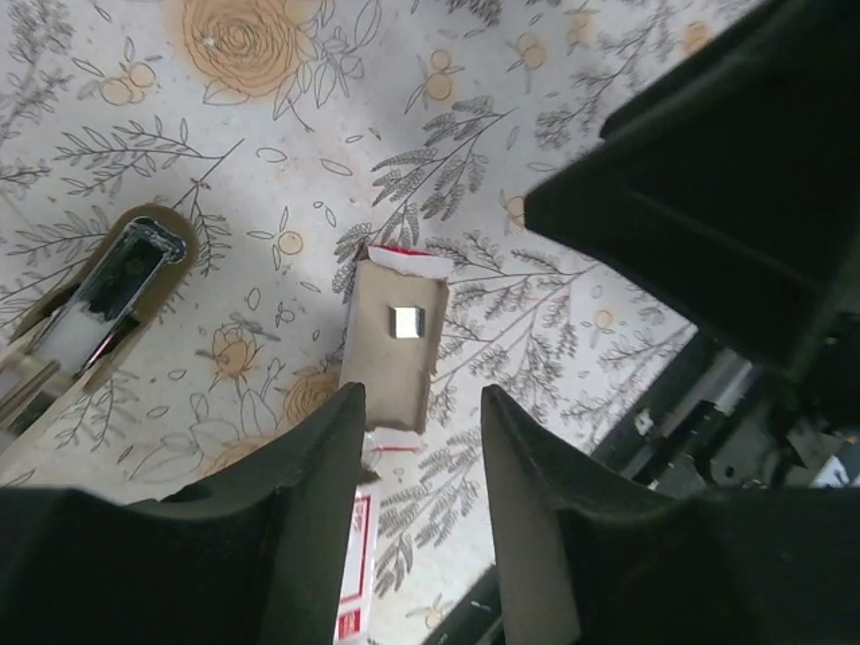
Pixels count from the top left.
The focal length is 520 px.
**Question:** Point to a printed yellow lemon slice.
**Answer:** I can't see the printed yellow lemon slice here.

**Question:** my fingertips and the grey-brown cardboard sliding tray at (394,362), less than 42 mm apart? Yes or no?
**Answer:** no

